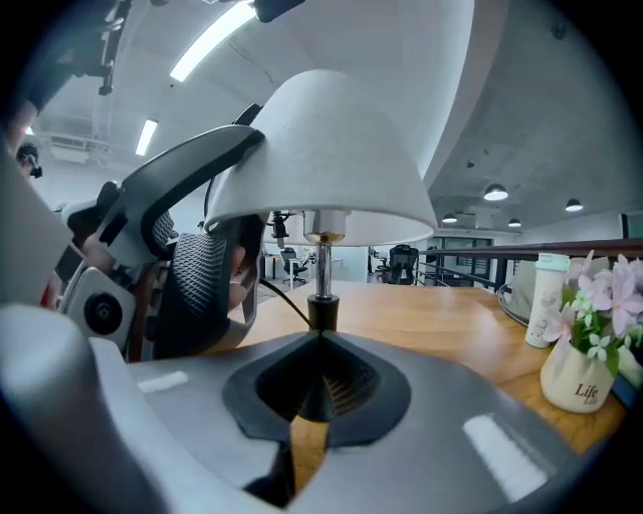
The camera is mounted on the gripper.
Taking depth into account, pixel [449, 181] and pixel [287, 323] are 5.789 meters apart.
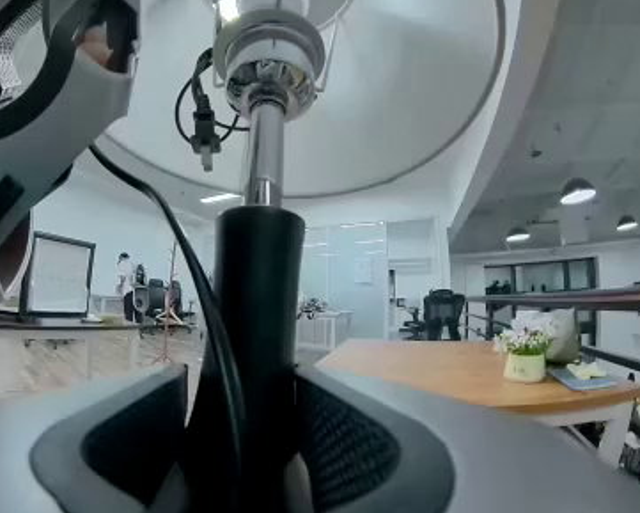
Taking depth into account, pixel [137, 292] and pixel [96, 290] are 0.939 meters apart.
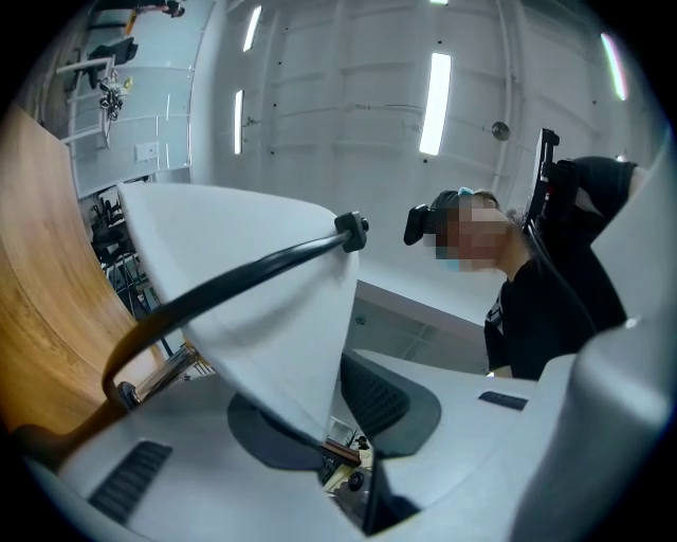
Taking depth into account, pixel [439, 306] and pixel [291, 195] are 3.259 meters apart.
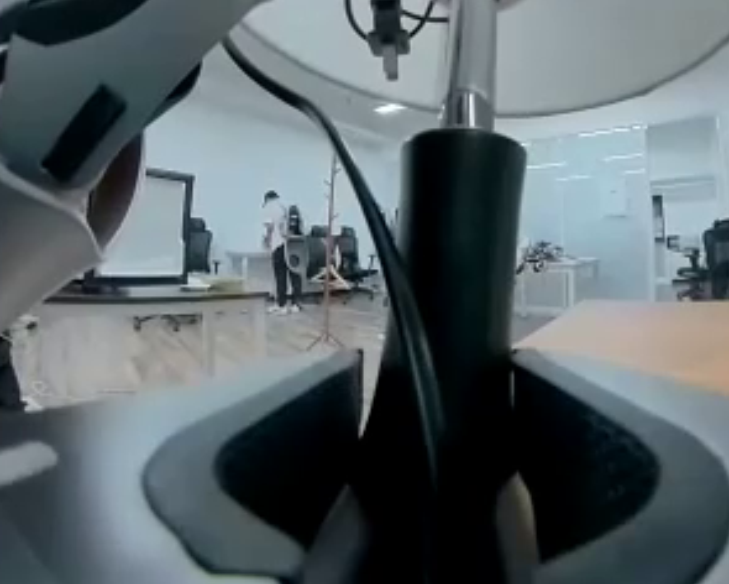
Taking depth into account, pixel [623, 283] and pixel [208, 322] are 4.404 meters apart.
